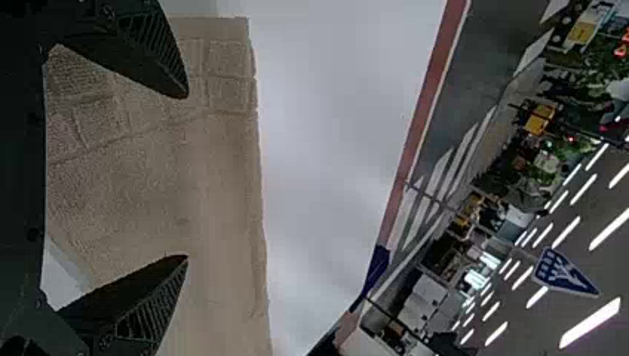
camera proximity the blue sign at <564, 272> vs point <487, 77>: The blue sign at <564, 272>
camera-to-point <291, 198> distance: 1.3 feet
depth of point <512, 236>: 28.3 feet
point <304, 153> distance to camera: 1.2 feet
